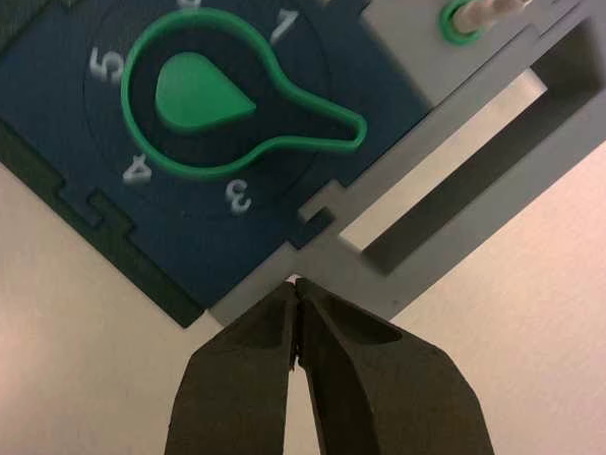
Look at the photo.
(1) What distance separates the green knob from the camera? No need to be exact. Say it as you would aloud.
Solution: Thirteen centimetres
